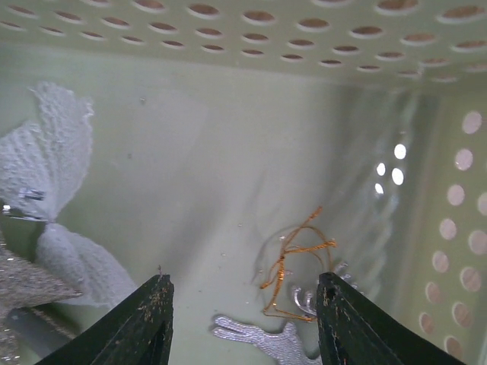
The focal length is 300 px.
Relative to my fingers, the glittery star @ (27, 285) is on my left.
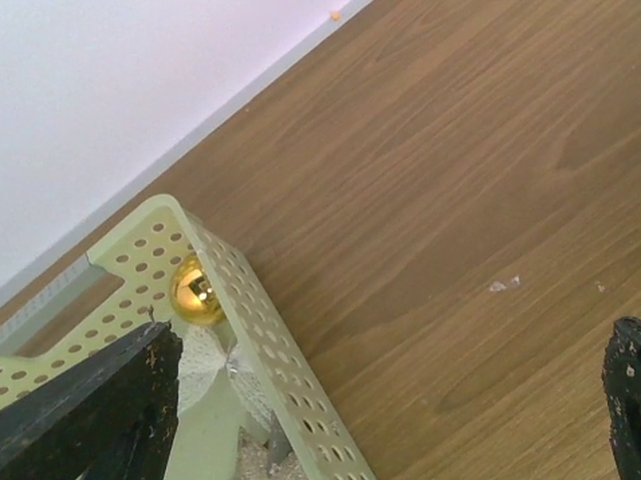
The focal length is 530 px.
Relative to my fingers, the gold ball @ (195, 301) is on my left.
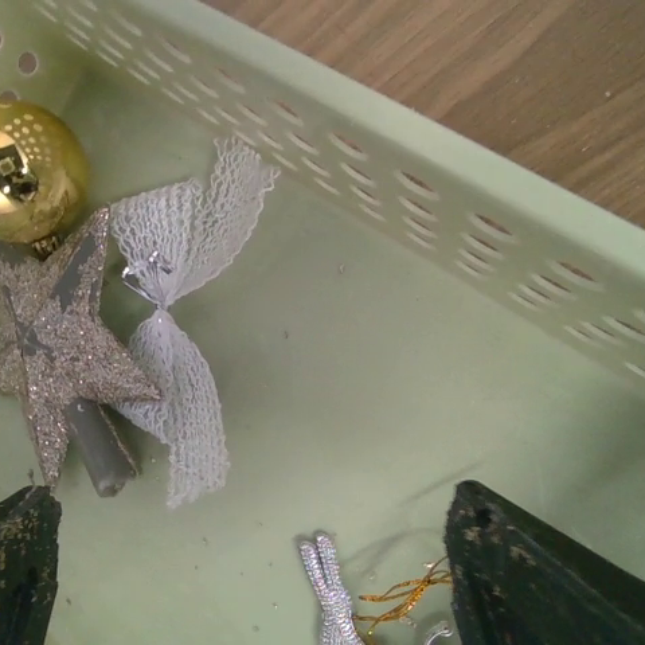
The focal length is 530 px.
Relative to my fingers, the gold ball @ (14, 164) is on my left.
